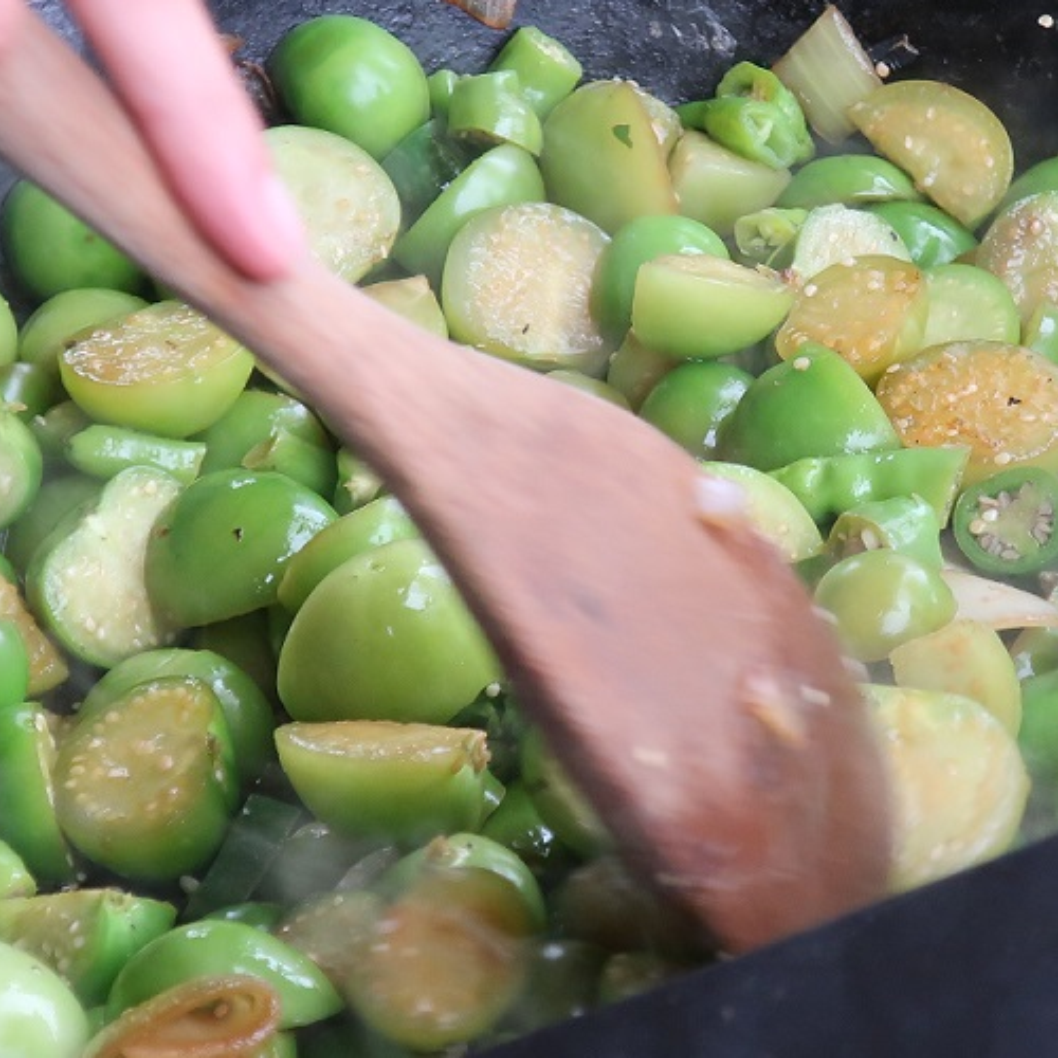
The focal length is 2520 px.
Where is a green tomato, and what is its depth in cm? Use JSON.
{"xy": [231, 957], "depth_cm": 47.8}
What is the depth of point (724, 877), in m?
0.411
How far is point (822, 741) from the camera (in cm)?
43.2
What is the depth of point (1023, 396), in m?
0.619
